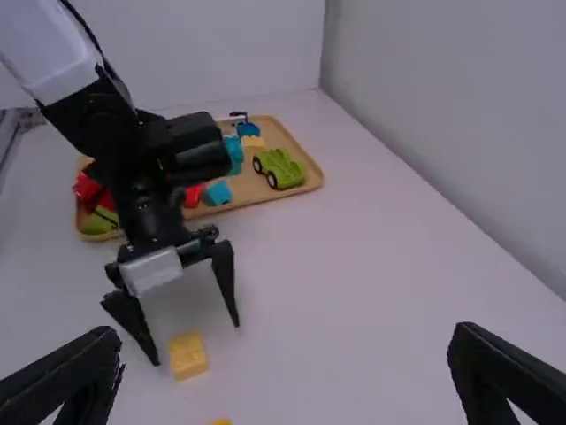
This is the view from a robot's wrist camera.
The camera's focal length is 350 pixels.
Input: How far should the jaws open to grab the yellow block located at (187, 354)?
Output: approx. 3 cm
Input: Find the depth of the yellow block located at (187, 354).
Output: approx. 34 cm
